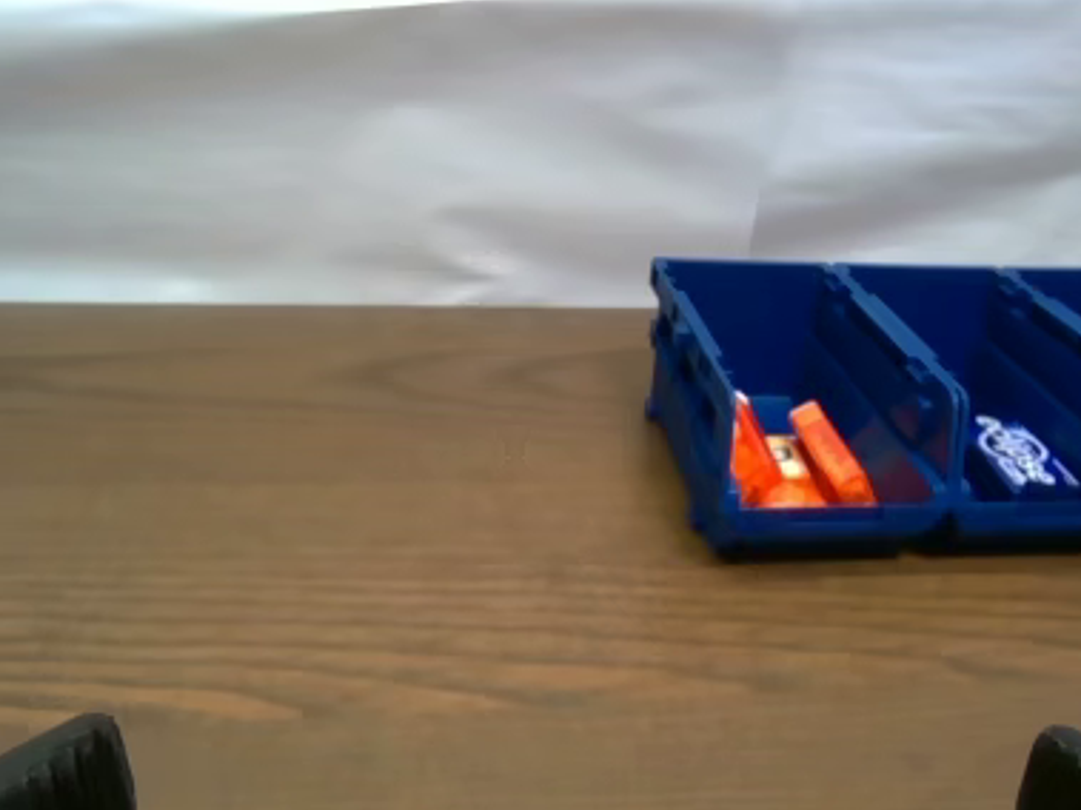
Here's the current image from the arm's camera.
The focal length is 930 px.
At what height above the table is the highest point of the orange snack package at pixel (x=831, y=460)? It reaches 0.040 meters.
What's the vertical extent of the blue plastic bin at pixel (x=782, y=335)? I'd say 0.082 meters.
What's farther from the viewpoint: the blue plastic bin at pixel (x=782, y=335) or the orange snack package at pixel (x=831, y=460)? It's the blue plastic bin.
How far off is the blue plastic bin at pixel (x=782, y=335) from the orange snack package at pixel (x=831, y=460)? 0.114 meters or so.
